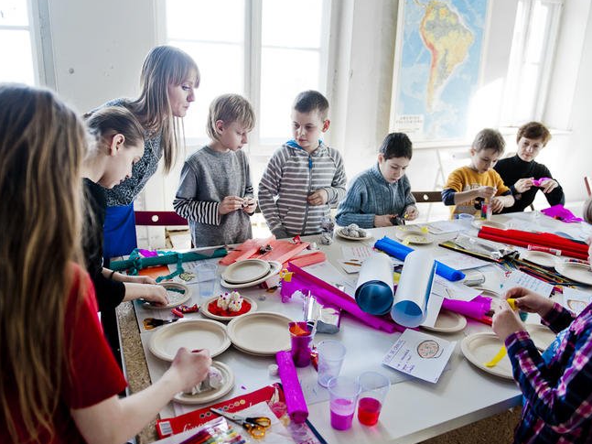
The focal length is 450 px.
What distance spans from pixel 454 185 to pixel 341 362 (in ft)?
6.57

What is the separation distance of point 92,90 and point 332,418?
296cm

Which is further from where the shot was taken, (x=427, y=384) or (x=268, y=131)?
(x=268, y=131)

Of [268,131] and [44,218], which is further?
[268,131]

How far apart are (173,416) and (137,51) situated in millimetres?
2873

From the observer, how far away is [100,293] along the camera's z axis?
1.24 metres

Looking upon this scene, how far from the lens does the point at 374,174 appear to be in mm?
2425

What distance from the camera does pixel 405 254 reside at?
5.88 feet

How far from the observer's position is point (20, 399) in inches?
26.8

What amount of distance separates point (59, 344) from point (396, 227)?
69.1 inches

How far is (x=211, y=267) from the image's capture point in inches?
65.7

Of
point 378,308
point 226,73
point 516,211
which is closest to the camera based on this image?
point 378,308

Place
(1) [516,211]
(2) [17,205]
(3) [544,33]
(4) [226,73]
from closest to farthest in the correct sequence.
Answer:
(2) [17,205], (1) [516,211], (4) [226,73], (3) [544,33]

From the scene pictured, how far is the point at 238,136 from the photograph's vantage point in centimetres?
201

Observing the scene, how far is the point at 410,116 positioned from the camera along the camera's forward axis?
13.9 ft

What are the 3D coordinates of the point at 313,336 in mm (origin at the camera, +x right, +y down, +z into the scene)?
(46, 305, 1194)

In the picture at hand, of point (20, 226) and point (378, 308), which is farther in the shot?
point (378, 308)

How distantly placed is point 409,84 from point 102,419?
4.01m

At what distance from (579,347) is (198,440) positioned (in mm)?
772

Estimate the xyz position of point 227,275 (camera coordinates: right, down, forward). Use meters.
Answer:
(-0.24, 0.19, 1.57)

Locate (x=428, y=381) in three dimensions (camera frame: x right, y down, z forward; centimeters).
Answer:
(31, 38, 106)

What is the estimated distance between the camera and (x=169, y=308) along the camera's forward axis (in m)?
1.35

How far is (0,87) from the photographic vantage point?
0.68 m
